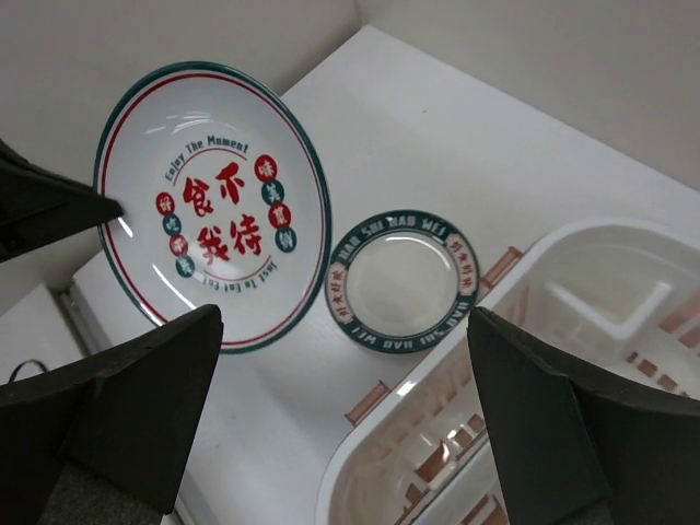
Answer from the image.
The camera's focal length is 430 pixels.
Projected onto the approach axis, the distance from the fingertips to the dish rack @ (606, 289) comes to 166 millimeters.
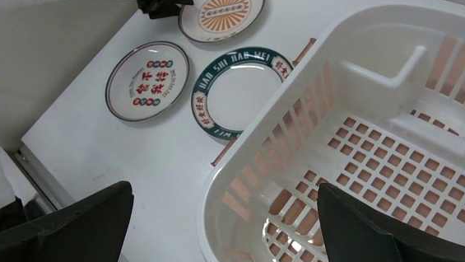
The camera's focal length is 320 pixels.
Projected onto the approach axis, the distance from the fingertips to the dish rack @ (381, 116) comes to 264 millimeters.
